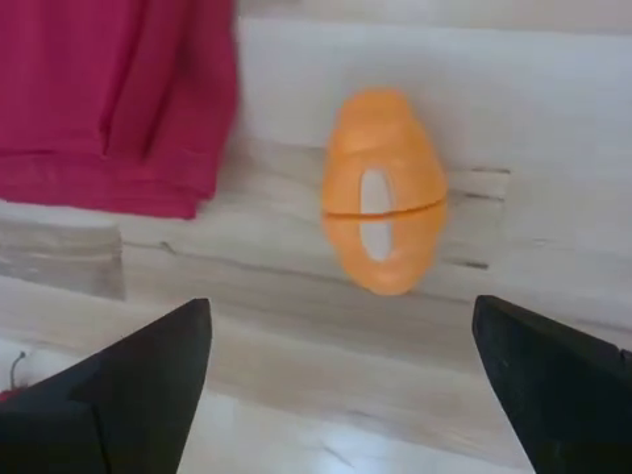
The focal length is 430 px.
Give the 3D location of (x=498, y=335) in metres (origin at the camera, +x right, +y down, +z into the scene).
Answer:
(0.040, 0.022, 0.096)

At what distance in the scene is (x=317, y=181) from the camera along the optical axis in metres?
0.17

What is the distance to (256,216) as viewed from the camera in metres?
0.18

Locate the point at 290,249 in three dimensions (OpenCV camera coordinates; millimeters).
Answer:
(-11, 5, 185)

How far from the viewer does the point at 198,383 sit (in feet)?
0.31

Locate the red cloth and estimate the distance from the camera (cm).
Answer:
(53, 91), 17.4 cm

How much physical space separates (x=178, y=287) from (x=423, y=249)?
12.2 centimetres

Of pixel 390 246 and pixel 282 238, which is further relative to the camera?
pixel 282 238

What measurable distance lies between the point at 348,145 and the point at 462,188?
0.05m

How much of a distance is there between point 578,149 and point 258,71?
0.12 meters

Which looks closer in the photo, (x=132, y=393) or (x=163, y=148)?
(x=132, y=393)

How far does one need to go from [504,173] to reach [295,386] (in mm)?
136

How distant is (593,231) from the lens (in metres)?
0.15

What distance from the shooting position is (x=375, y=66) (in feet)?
0.50

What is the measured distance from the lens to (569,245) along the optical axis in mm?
158

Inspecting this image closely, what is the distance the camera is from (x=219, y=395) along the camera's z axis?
224 millimetres

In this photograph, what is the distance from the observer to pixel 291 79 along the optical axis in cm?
16.2

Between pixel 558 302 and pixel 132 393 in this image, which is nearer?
pixel 132 393
